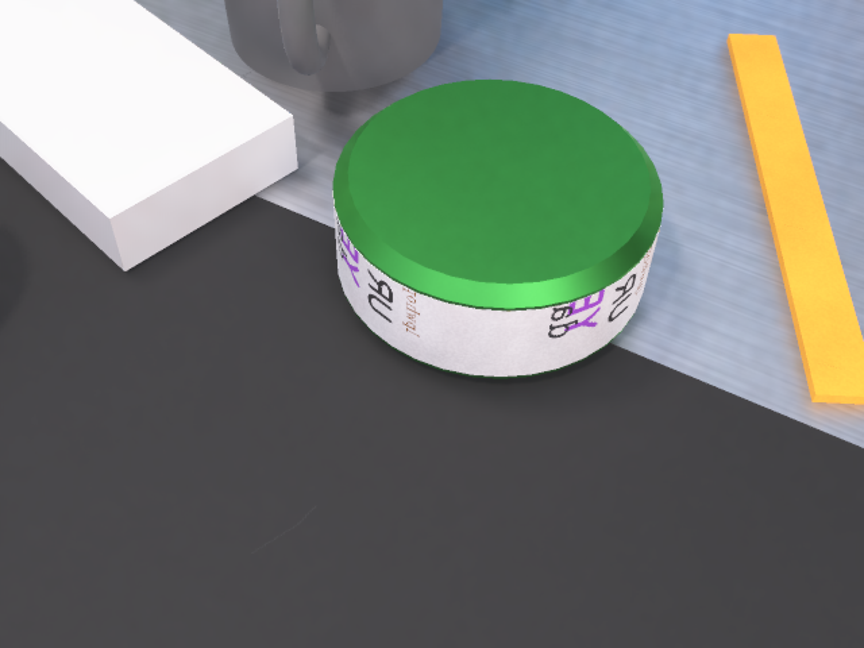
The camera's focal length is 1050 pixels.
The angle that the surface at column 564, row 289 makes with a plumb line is 45 degrees.
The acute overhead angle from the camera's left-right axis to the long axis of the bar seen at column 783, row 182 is 88 degrees.
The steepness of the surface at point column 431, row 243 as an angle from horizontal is 0 degrees.
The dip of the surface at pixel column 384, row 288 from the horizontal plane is 90 degrees.
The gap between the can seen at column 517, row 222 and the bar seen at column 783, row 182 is 0.04 metres.
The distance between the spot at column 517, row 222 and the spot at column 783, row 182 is 0.10 metres.
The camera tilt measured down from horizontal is 50 degrees.
